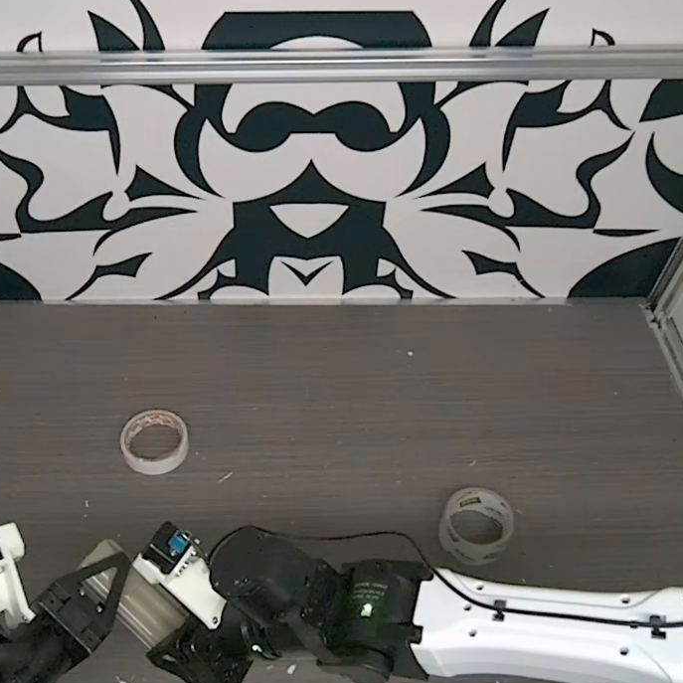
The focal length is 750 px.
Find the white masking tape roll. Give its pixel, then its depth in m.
(157, 466), 1.030 m
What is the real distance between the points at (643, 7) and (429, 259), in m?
0.442
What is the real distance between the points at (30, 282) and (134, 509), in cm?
45.6
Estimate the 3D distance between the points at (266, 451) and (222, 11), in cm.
56.5
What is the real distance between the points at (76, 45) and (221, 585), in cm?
71.9
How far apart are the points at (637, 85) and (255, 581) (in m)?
0.852
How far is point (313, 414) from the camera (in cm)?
109.2
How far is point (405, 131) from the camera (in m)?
1.039
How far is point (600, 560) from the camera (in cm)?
95.1
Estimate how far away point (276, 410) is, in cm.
109.4
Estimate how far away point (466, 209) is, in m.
1.128
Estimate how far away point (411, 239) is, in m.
1.186
